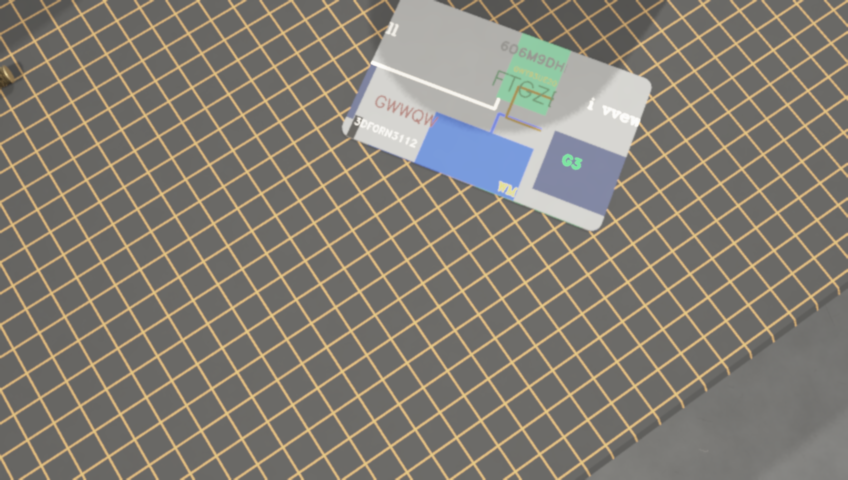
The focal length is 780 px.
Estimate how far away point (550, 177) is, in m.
0.242
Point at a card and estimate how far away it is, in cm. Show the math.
Position in the image: (499, 111)
Edges: (373, 60), (625, 157)
Size in pixels = √((625 − 373)² + (157 − 60)²) = 270 px
Actual size ≈ 8.5 cm
Distance = focal length × actual size ÷ size in pixels = 780 × 8.5 ÷ 270 = 24.6 cm
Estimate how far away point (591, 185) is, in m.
0.241
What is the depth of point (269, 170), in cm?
24.3
